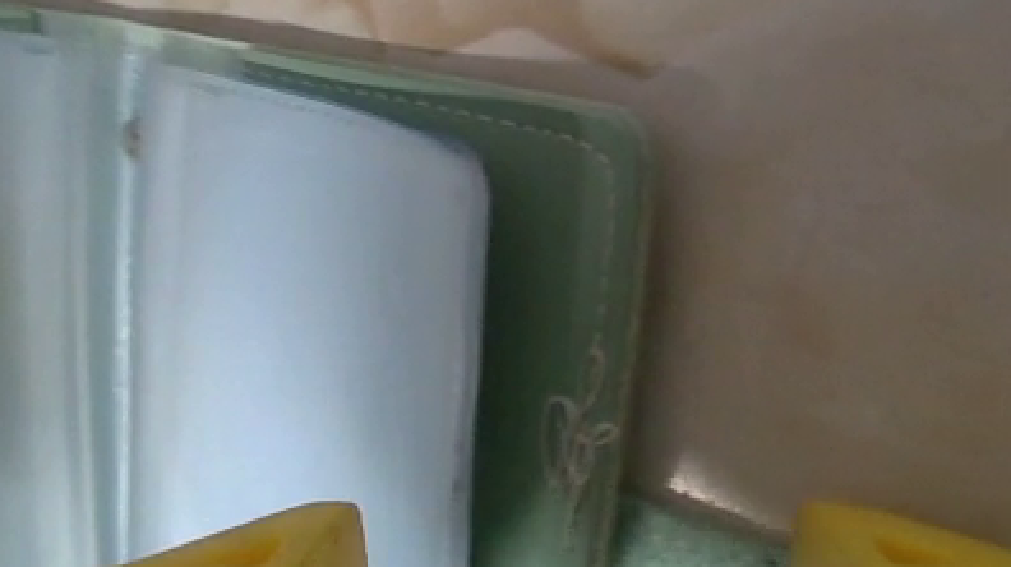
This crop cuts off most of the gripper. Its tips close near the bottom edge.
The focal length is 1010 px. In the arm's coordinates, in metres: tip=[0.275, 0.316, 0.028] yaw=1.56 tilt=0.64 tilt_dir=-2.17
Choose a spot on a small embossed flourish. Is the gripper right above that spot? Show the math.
Small embossed flourish: pixel (578, 438)
Where the gripper would land: (652, 492)
Offset right in the image ≈ -0.007 m
Offset up in the image ≈ 0.005 m
Image right, in the arm's axes = (cos(yaw), sin(yaw)) = (cos(1.56), sin(1.56)) = (0.011, 1.000)
Image up, in the arm's axes = (-sin(yaw), cos(yaw)) = (-1.000, 0.011)
Move = offset right * image right + offset up * image up = -0.007 * (0.011, 1.000) + 0.005 * (-1.000, 0.011) = (-0.005, -0.007) m
Goal = tip + move = (0.275, 0.316) + (-0.005, -0.007) = (0.270, 0.309) m
Distance to move = sqrt((-0.005)^2 + (-0.007)^2) = 0.009 m
Lined up (within 0.02 m)? 0.009 < 0.02, so yes
